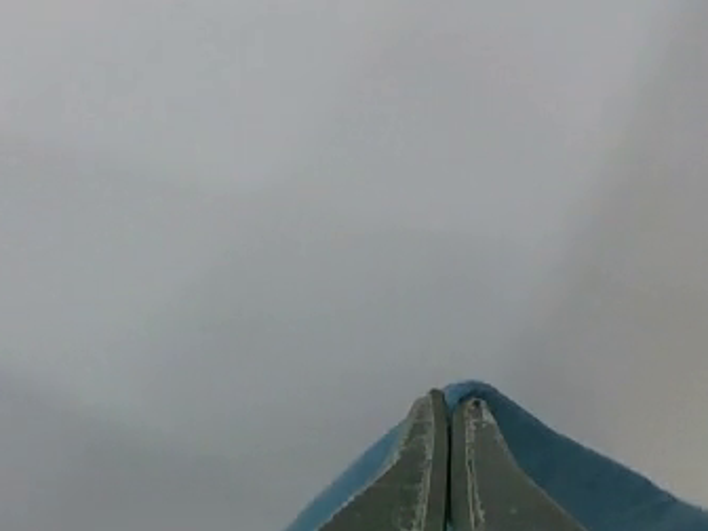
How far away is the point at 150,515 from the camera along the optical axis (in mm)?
803

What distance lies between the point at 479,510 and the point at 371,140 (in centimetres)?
52.2

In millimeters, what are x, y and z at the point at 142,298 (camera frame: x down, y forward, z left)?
(27, 680, 166)

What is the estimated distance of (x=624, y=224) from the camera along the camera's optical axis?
61.4 cm

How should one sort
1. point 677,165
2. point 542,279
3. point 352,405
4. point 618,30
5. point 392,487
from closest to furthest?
1. point 392,487
2. point 618,30
3. point 677,165
4. point 542,279
5. point 352,405

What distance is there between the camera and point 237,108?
1.960 ft

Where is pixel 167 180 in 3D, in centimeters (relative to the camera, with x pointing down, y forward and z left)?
(-6.2, 62.9, 13.4)

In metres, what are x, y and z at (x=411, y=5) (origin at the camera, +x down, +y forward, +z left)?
(-0.172, 0.551, -0.040)

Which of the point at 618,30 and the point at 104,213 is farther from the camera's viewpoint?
the point at 104,213

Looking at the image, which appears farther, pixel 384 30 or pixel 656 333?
pixel 656 333

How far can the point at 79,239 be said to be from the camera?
65.9cm

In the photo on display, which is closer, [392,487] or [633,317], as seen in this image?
[392,487]

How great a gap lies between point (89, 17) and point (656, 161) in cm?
40.4

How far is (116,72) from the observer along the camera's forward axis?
23.34 inches

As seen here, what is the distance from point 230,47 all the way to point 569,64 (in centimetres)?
23.1

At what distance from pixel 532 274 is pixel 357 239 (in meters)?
0.140

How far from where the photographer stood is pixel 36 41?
587mm

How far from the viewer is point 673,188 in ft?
1.958

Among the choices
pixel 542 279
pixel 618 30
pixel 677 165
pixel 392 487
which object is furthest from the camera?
pixel 542 279

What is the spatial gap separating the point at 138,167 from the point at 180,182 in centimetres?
3.1

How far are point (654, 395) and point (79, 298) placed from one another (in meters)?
0.486

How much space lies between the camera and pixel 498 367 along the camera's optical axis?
689 millimetres

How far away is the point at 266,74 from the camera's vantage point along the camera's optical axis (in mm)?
584
